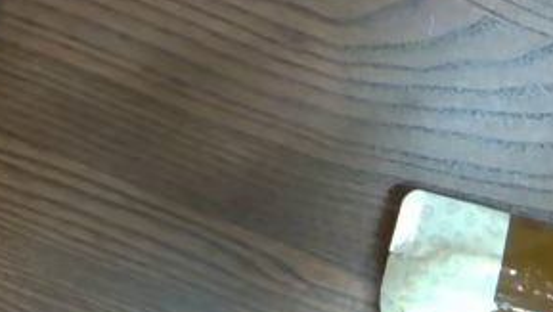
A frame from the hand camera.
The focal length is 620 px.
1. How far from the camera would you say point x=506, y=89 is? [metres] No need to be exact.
About 0.26m.
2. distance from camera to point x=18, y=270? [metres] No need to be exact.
About 0.29m.
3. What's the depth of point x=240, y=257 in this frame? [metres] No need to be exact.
About 0.28m.
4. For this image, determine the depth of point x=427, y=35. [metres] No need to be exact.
About 0.26m.
